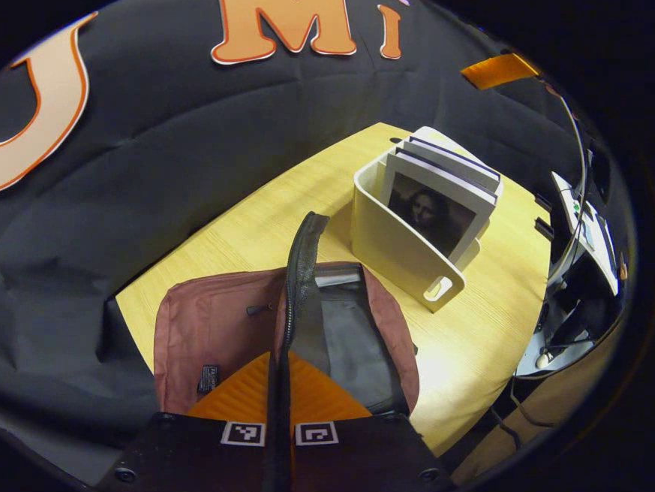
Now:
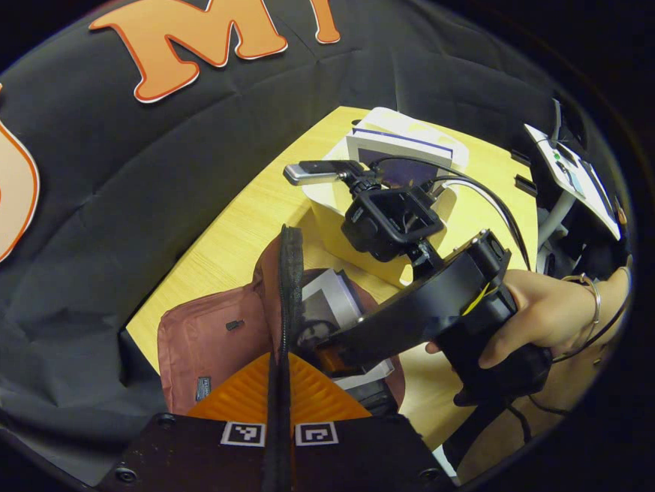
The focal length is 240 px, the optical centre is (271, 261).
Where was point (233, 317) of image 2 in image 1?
[256, 301]
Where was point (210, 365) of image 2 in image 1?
[220, 352]
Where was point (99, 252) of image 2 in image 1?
[114, 205]
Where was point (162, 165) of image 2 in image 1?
[210, 129]
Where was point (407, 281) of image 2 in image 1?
[432, 297]
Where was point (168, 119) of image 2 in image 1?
[232, 85]
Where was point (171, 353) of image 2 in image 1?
[171, 333]
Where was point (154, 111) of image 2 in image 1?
[223, 73]
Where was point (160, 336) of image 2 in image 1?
[162, 312]
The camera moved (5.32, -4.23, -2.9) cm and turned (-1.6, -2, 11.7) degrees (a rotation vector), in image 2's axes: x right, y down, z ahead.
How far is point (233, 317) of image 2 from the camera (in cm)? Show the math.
Match in image 1: (256, 301)
Lens distortion: too large to triangulate
Depth ≈ 35.5 cm
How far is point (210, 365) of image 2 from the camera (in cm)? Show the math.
Match in image 1: (220, 352)
Lens distortion: too large to triangulate
Depth ≈ 31.8 cm
